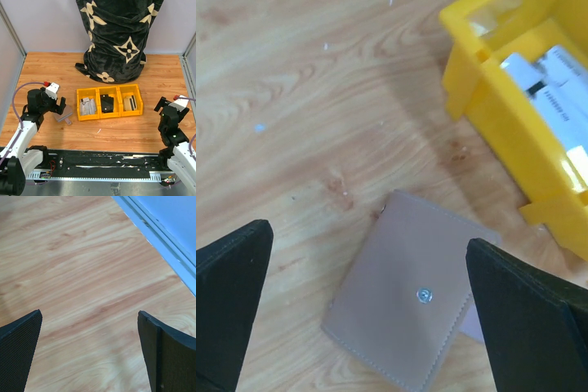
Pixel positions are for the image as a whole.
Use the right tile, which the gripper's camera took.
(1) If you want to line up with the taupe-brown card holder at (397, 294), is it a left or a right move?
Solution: It's right for the taupe-brown card holder at (397, 294).
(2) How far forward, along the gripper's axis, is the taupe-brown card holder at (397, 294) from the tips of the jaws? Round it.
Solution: 1 centimetre forward.
